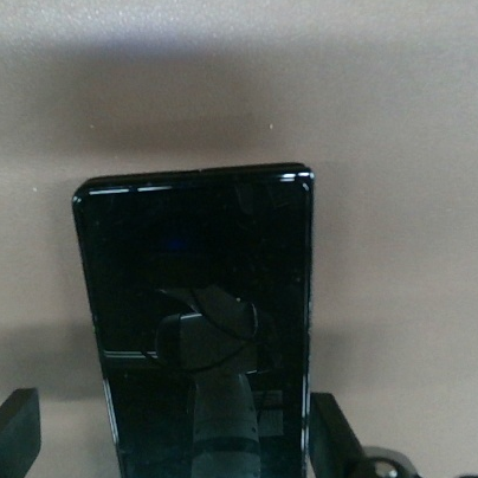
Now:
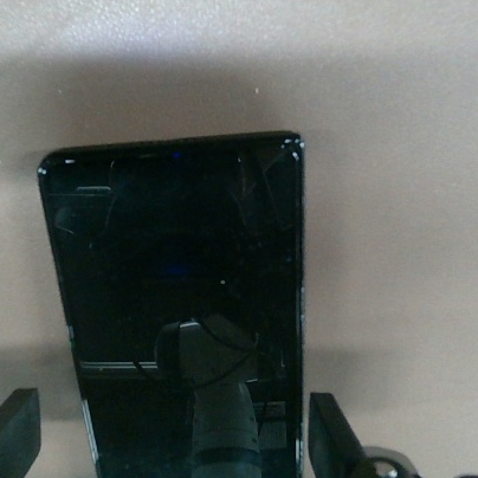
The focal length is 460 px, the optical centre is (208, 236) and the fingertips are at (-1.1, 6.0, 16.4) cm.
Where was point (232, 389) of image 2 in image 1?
[232, 381]
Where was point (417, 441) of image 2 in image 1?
[413, 421]
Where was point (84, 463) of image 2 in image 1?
[104, 432]
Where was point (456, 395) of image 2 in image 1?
[453, 379]
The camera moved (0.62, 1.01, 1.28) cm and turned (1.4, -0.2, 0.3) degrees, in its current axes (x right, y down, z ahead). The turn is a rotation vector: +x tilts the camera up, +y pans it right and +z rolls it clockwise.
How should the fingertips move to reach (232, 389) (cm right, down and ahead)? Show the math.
In image 1: (232, 381)
Lens distortion: small
With the camera's turn undone = (232, 381) rotated by (-1.4, 0.2, -0.3) degrees = (235, 393)
Disparity in y = 393 - 389 = 4 px, too small to triangulate
Depth by eye ~ 14.5 cm
Right of the camera = (x - centre x) * depth / focal length = (232 - 208) * 14.5 / 460 = 0.8 cm
Down from the camera = (y - centre y) * depth / focal length = (389 - 236) * 14.5 / 460 = 4.8 cm
Offset = (right, down, depth) - fingertips = (0.8, 4.8, 14.5) - (-1.1, 6.0, 16.4) = (1.9, -1.2, -1.9) cm
Between the fingers? maybe
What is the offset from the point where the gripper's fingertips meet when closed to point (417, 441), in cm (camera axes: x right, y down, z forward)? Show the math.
In image 1: (413, 421)
Lens distortion: small
With the camera's turn undone = (413, 421) rotated by (-1.4, 0.2, -0.3) degrees = (418, 433)
Disparity in y = 433 - 441 = -8 px, too small to triangulate
Depth by eye ~ 17.2 cm
Right of the camera ~ 7.9 cm
Down from the camera ~ 7.8 cm
Offset = (right, down, depth) - fingertips = (7.9, 7.8, 17.2) - (-1.1, 6.0, 16.4) = (9.0, 1.8, 0.8) cm
Between the fingers? no
